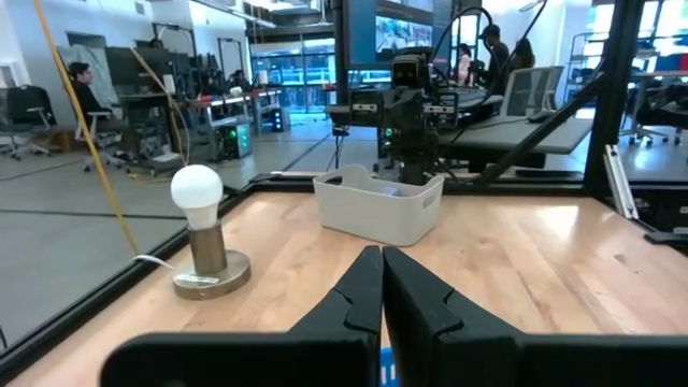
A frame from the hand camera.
depth of the point at (576, 124): 0.964 m
farther-by the point at (65, 145) vs the point at (661, 217): 4.518 m
the point at (158, 103) depth estimate: 4.356 m
the point at (626, 211) depth value: 0.610 m
farther one between the point at (111, 147) and the point at (426, 264): the point at (111, 147)
